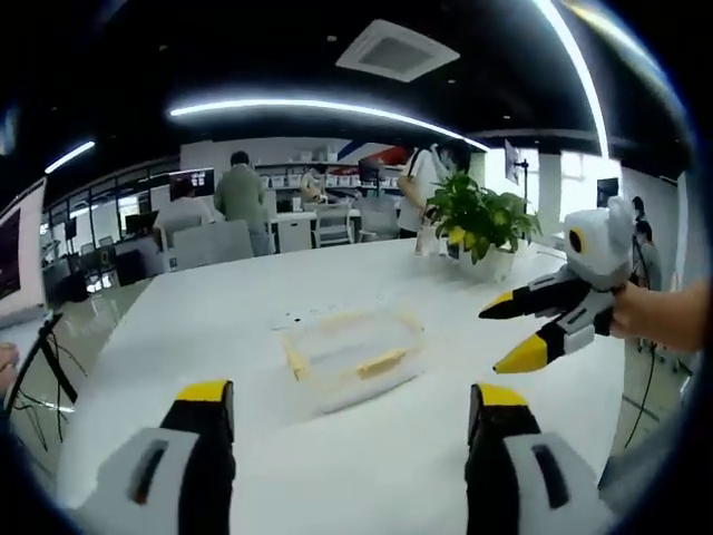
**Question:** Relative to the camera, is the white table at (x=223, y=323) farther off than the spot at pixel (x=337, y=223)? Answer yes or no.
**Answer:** no

